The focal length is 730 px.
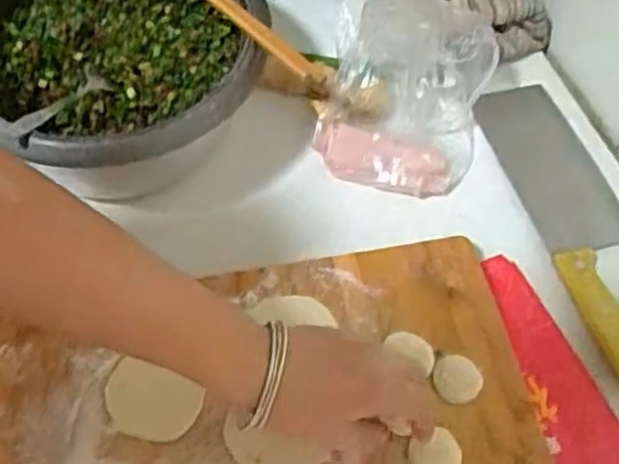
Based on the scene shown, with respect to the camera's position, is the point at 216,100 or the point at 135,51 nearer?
the point at 216,100

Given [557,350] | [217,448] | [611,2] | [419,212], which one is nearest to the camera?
[217,448]

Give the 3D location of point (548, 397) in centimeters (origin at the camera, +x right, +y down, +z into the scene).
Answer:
(17.3, 12.0, 54.7)

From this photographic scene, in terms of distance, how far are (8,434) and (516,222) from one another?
1.411ft

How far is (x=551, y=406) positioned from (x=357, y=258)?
17.5cm

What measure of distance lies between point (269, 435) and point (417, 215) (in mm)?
232

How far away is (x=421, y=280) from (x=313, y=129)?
173 millimetres

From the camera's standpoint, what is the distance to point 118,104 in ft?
1.974

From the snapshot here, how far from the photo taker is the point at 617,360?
557 millimetres

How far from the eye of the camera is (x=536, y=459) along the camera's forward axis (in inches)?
19.60

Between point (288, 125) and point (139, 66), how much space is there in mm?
143

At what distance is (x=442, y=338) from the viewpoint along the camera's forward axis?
0.548m

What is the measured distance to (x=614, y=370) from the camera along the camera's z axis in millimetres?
557

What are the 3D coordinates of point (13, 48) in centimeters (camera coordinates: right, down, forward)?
(-25.3, -15.7, 60.7)

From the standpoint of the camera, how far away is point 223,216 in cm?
61.4

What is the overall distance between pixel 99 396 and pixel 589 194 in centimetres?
43.2

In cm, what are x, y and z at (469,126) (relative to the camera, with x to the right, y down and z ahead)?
(14.4, -9.5, 66.3)

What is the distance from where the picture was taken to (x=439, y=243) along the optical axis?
58.6 centimetres

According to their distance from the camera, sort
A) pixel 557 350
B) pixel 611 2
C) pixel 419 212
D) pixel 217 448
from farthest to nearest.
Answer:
pixel 611 2 > pixel 419 212 > pixel 557 350 > pixel 217 448

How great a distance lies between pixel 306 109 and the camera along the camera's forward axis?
666 mm

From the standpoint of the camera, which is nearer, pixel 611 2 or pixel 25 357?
pixel 25 357

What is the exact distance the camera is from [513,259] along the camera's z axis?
612mm

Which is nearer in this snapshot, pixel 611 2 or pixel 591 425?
pixel 591 425
